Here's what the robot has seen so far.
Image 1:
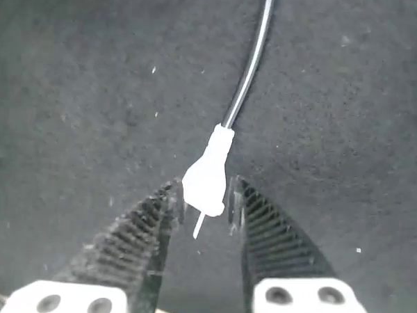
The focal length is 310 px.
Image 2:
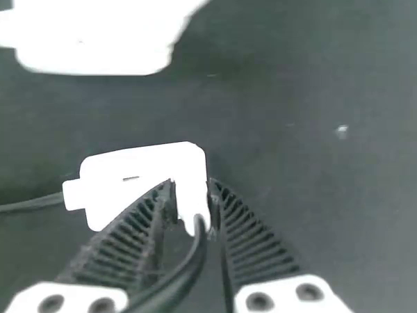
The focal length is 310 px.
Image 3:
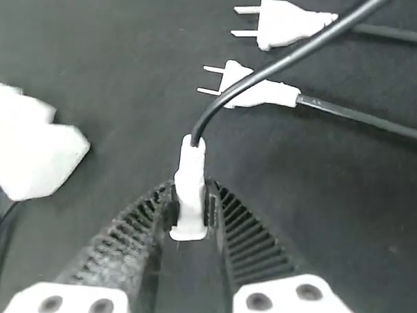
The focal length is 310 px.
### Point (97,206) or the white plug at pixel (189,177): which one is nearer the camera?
the white plug at pixel (189,177)

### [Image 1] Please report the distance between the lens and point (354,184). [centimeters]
16.0 centimetres

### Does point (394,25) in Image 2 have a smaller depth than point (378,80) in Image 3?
nope

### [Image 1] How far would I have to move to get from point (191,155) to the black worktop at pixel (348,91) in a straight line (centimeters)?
7.7 centimetres

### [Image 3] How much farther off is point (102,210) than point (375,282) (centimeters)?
4.7 centimetres

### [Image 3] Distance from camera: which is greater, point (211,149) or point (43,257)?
point (43,257)

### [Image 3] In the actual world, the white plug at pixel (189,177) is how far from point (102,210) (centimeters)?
9.8 centimetres

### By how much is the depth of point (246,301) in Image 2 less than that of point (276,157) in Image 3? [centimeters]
9.1 centimetres

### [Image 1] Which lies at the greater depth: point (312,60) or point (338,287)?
point (312,60)

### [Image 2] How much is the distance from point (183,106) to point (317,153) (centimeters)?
8.5 centimetres

